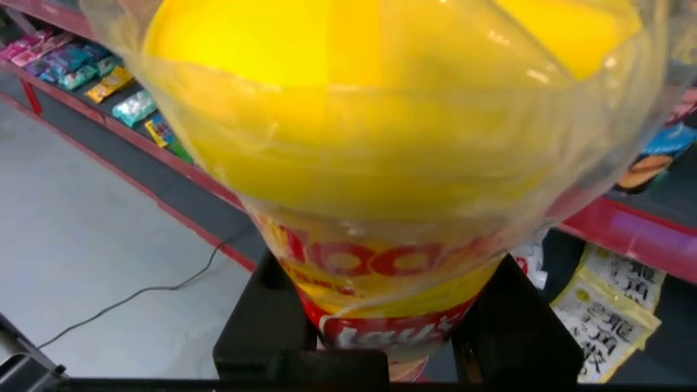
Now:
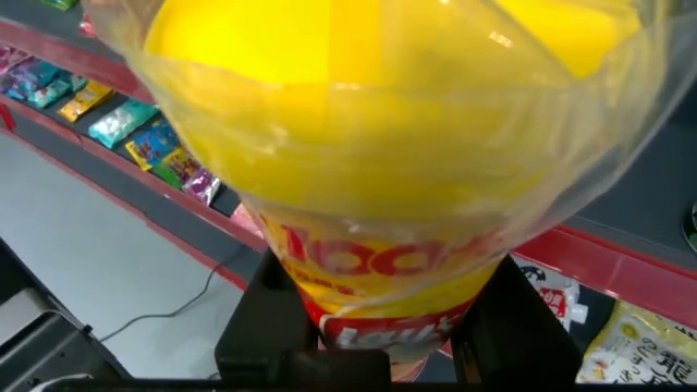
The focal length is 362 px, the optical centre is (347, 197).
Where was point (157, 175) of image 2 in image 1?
[172, 151]
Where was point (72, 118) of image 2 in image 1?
[98, 99]
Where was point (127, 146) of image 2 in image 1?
[147, 125]
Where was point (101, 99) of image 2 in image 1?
[125, 84]
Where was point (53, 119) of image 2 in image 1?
[81, 100]
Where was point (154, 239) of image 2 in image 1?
[163, 218]
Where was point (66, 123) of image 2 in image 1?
[92, 104]
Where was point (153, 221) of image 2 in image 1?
[163, 201]
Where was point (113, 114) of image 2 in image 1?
[135, 97]
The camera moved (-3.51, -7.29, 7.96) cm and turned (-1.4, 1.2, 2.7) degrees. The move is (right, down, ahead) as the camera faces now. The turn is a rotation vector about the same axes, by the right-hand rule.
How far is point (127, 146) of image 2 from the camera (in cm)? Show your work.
Match in image 1: (147, 125)
Lens distortion: small
With the camera's turn undone = (147, 125) rotated by (1.4, -1.2, -2.7) degrees = (133, 125)
Shift in y = 125 - 146 = -21 px
Pixels from centre = 125 - 197 = -72 px
Depth = (focal length · move down - pixels from centre · move ahead) / shift = (362 · (-7.29) - (-72) · 7.96) / (-21) = (-2638.98 - (-573.12)) / (-21) = -2065.86 / (-21) = 98.4 cm
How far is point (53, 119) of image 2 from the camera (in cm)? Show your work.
Match in image 1: (81, 100)
Lens distortion: small
With the camera's turn undone = (81, 100) rotated by (1.4, -1.2, -2.7) degrees = (63, 102)
Shift in y = 102 - 119 = -17 px
Pixels from centre = 102 - 197 = -95 px
Depth = (focal length · move down - pixels from centre · move ahead) / shift = (362 · (-7.29) - (-95) · 7.96) / (-17) = (-2638.98 - (-756.2)) / (-17) = -1882.78 / (-17) = 110.8 cm
